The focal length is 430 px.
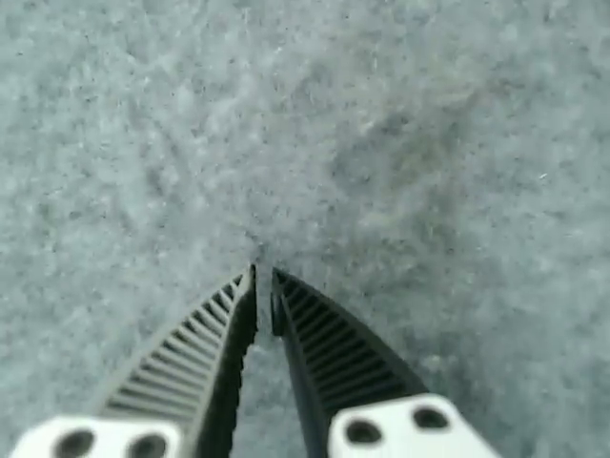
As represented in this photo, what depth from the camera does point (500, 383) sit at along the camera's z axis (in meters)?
0.139

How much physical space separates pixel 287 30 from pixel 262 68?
1.8 cm

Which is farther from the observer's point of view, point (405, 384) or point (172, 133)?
point (172, 133)

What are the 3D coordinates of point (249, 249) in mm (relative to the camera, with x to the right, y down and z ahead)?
(-19, 6, 149)

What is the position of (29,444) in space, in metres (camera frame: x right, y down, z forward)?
(-0.044, 0.034, 0.069)

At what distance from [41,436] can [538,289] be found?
142mm

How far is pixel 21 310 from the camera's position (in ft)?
0.485

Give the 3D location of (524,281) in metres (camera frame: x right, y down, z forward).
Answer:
(0.073, 0.016, 0.144)

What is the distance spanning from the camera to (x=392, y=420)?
0.244ft

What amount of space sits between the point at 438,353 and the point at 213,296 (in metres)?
0.076

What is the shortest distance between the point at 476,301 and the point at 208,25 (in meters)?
0.140

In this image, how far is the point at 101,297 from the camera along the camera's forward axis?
0.485 ft

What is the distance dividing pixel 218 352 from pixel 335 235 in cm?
6.5

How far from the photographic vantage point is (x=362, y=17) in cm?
16.3

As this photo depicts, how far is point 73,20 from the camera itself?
0.168 meters

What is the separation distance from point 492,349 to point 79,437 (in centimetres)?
12.0

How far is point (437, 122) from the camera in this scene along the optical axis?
155 millimetres

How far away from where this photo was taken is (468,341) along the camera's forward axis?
0.141m

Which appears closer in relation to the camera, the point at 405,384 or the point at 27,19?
the point at 405,384

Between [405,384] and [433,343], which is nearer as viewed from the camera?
[405,384]

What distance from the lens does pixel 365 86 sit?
15.8 centimetres
